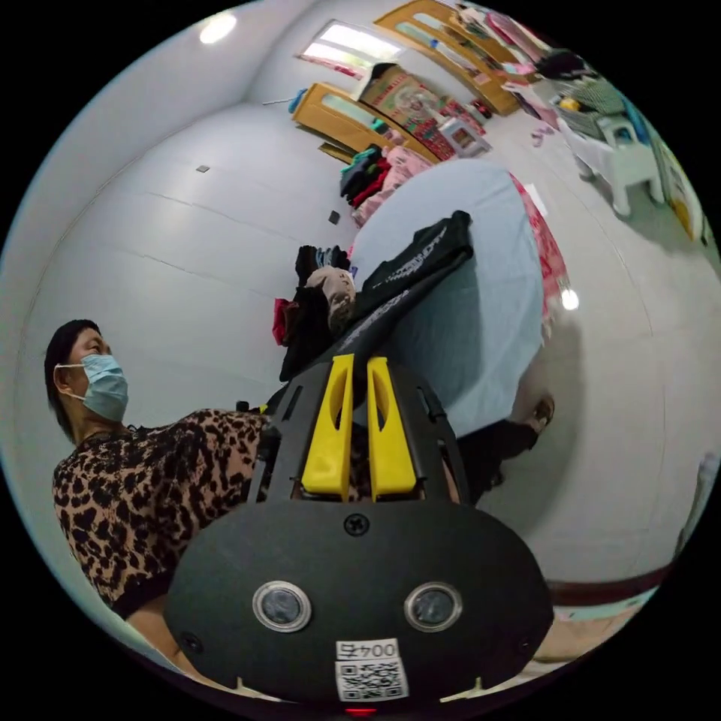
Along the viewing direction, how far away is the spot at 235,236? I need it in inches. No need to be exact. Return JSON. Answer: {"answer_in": 49}
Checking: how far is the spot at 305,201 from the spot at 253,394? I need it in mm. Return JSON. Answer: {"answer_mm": 1835}
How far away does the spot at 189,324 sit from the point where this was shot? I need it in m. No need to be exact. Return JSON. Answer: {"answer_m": 1.05}
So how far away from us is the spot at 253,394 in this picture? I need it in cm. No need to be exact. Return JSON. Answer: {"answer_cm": 124}
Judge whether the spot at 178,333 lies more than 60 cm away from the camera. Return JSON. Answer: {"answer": true}
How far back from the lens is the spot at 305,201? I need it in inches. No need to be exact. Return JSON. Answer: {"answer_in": 64}
